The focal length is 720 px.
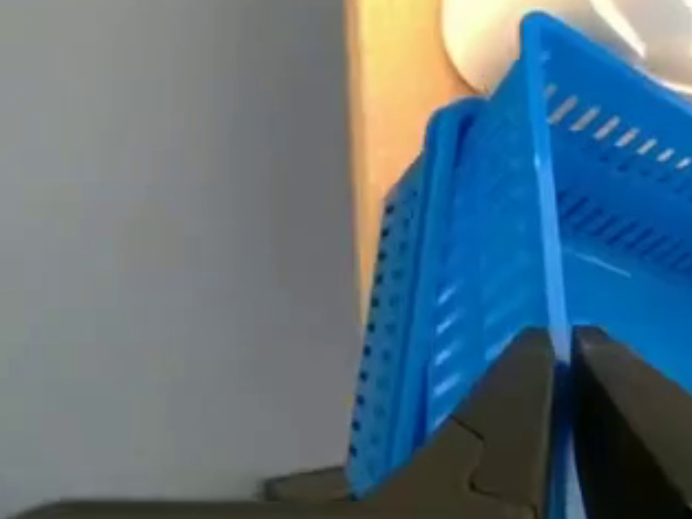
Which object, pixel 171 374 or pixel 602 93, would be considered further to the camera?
pixel 171 374

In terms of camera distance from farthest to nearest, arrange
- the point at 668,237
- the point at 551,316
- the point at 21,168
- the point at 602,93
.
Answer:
the point at 21,168 > the point at 668,237 > the point at 602,93 > the point at 551,316

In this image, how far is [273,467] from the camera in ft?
1.20

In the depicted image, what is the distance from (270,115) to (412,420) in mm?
261

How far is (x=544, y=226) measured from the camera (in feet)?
0.39

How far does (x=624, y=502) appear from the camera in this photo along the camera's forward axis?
0.238 ft

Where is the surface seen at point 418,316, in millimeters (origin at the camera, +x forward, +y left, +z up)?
(145, -15, -12)

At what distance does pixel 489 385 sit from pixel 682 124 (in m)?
0.13

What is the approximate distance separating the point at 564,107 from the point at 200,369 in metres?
0.24

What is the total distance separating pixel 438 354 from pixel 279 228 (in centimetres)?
23.9

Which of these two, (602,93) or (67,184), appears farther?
(67,184)

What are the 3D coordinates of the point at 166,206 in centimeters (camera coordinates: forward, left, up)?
(35.3, 8.0, 2.5)

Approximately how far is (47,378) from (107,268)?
0.05m

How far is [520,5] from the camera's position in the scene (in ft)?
0.59

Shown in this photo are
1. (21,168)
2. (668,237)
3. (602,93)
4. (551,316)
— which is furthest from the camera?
(21,168)

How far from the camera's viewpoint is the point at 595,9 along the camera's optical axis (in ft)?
0.52

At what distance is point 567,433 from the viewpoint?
0.315ft

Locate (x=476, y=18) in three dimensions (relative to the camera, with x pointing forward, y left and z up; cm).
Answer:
(20.7, -3.9, 7.2)

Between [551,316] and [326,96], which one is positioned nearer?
[551,316]

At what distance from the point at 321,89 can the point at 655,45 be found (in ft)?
0.79

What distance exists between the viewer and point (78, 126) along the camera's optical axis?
1.120 ft

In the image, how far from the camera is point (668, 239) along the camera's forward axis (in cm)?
21.3

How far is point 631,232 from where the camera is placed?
0.686 ft
